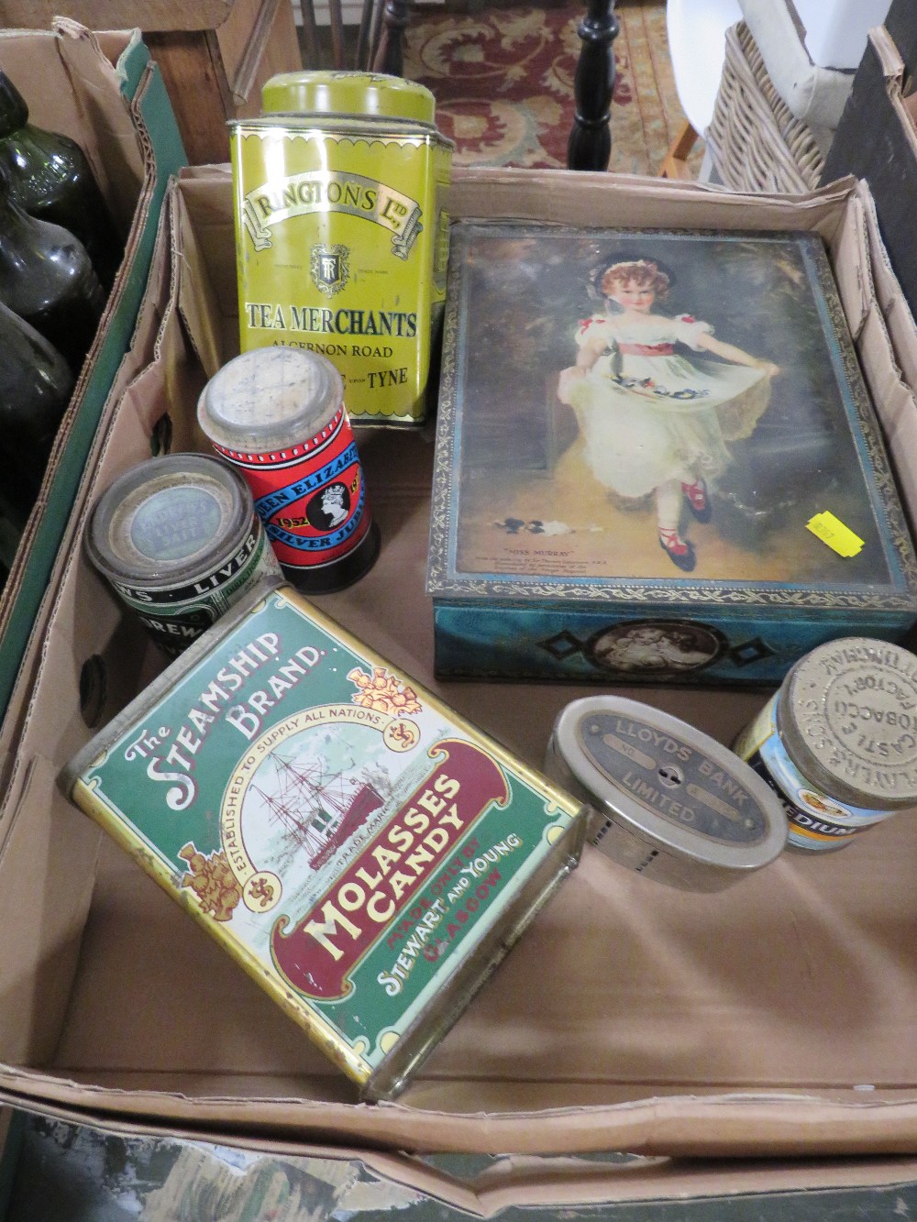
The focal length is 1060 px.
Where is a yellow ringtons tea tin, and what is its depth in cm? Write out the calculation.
Pixel: (345, 231)
Edges: (323, 72), (372, 422)
Span in pixels = sqrt((372 - 323)^2 + (422 - 72)^2) = 353 px
Physical span: about 14.3 cm
Depth = focal length * physical span / span in pixels = 1060 * 14.3 / 353 = 42.9 cm
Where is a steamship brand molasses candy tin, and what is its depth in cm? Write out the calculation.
Pixel: (329, 828)
Edges: (157, 681), (491, 971)
Span in pixels = sqrt((491 - 157)^2 + (971 - 681)^2) = 442 px
Physical span: about 13.9 cm
Depth = focal length * physical span / span in pixels = 1060 * 13.9 / 442 = 33.3 cm
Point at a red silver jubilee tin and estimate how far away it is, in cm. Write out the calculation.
Pixel: (296, 462)
Edges: (249, 352), (348, 584)
Span in pixels = sqrt((348 - 249)^2 + (584 - 352)^2) = 252 px
Physical span: about 9.1 cm
Depth = focal length * physical span / span in pixels = 1060 * 9.1 / 252 = 38.3 cm
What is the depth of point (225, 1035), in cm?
36.5
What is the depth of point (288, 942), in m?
0.319
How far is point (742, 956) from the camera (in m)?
0.378
